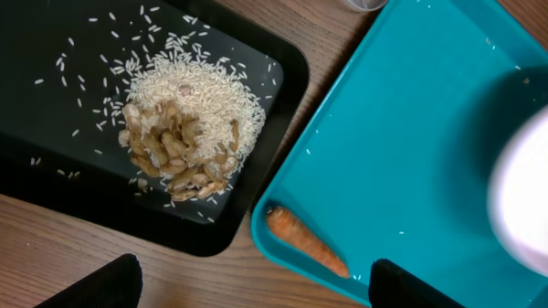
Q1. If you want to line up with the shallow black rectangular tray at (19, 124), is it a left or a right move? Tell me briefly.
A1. Left!

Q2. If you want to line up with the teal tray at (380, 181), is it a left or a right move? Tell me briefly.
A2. Right!

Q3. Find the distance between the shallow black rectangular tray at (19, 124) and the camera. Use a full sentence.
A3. The shallow black rectangular tray at (19, 124) sits about 23.6 cm away.

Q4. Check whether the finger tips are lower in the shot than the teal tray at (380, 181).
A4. Yes.

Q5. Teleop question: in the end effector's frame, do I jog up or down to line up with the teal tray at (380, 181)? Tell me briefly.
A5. Move the gripper down.

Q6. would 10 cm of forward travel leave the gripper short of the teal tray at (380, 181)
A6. Yes

